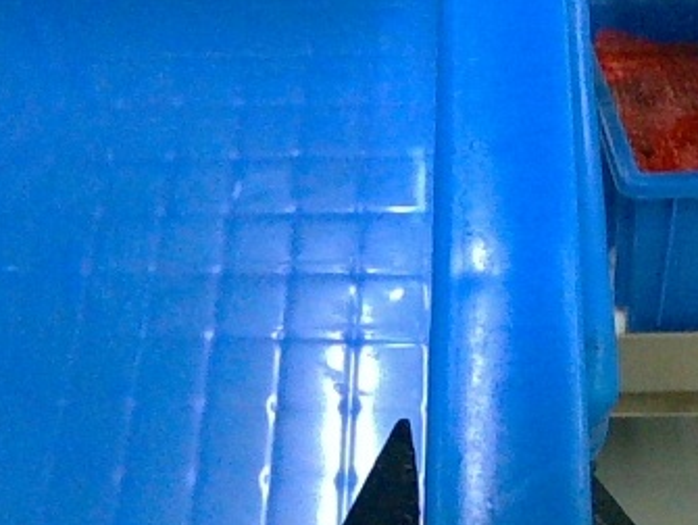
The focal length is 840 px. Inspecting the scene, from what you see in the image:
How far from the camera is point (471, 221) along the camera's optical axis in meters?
0.091

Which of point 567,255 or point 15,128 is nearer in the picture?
point 567,255

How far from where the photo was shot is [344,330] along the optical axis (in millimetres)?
252

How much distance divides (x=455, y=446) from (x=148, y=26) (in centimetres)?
26.0

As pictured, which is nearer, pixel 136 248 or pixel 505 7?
pixel 505 7

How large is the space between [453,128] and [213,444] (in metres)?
0.171

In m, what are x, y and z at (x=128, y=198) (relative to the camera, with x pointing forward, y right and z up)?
(0.279, -0.072, 0.021)

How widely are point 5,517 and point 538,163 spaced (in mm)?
204

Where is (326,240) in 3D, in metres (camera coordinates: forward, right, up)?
(0.266, -0.007, 0.007)

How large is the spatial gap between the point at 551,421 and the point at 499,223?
0.072 feet

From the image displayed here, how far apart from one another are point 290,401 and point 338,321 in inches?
1.08

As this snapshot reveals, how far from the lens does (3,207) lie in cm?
28.1

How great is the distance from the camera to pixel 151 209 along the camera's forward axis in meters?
0.277

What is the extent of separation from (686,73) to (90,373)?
2.857 ft

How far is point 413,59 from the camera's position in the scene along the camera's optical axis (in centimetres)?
28.3

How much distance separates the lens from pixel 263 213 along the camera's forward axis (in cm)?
27.3

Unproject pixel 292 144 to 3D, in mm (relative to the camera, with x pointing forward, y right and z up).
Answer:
(281, -19, 40)

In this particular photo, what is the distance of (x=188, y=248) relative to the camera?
0.890ft

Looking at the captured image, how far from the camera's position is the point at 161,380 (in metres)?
0.254

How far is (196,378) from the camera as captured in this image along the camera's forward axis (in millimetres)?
254

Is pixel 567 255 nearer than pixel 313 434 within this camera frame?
Yes
